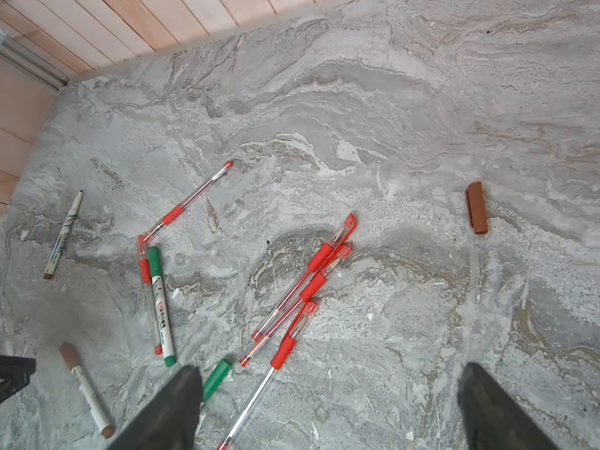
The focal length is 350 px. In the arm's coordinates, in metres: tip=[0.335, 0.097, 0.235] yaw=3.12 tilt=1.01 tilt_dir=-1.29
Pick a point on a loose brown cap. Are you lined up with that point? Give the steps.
Loose brown cap: pixel (477, 208)
Going straight down, the gripper lands at: (444, 378)
Error right in the image ≈ 0.047 m
Error up in the image ≈ 0.120 m
Image right, in the arm's axes = (cos(yaw), sin(yaw)) = (cos(3.12), sin(3.12)) = (-1.000, 0.022)
Image up, in the arm's axes = (-sin(yaw), cos(yaw)) = (-0.022, -1.000)
Move = error right × image right + error up × image up = 0.047 × (-1.000, 0.022) + 0.120 × (-0.022, -1.000) = (-0.050, -0.119) m
Goal = tip + move = (0.335, 0.097) + (-0.050, -0.119) = (0.285, -0.022) m
Length of the move = √((-0.050)² + (-0.119)²) = 0.129 m
Lined up (within 0.02 m)? 0.129 ≥ 0.02, so no
